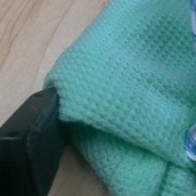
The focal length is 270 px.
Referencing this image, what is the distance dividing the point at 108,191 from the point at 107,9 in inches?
2.75

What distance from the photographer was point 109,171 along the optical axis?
3.30 inches

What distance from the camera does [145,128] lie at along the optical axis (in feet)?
0.274

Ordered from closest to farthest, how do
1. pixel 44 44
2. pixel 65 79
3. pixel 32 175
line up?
pixel 32 175 < pixel 65 79 < pixel 44 44

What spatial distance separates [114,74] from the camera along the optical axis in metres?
0.090

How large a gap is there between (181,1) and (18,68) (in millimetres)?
75

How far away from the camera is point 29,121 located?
74 mm

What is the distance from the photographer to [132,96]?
0.285 feet

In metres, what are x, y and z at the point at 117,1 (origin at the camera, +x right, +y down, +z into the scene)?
(0.008, -0.039, 0.111)

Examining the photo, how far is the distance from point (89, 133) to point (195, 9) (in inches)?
2.17

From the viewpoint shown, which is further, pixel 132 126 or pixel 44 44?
pixel 44 44

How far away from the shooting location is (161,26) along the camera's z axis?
4.04 inches

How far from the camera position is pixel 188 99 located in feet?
0.301

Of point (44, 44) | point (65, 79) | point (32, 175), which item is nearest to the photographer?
point (32, 175)

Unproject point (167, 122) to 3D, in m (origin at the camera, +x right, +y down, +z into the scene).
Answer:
(0.023, 0.008, 0.087)

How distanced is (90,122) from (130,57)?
1.11 inches

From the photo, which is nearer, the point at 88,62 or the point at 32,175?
the point at 32,175

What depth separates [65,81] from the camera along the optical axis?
3.52 inches

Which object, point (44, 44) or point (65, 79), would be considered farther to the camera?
point (44, 44)

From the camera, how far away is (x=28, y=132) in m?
0.069

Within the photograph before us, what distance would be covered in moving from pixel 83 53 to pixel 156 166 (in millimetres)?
44

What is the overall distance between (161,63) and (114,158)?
38 millimetres

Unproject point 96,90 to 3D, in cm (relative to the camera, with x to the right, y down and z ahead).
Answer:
(0.0, -0.2, 8.6)
